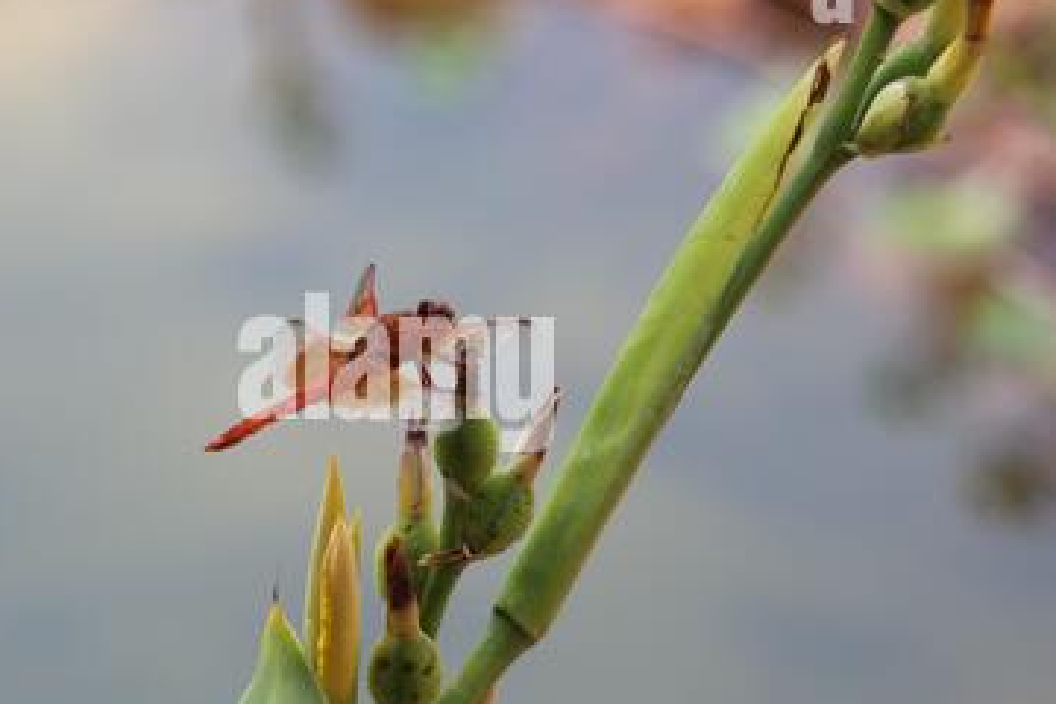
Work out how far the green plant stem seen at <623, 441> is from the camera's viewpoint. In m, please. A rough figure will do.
about 0.46 m
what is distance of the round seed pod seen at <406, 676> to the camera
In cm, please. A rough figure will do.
about 46 cm
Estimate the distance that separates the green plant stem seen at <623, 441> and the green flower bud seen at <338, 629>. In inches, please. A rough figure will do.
about 2 in
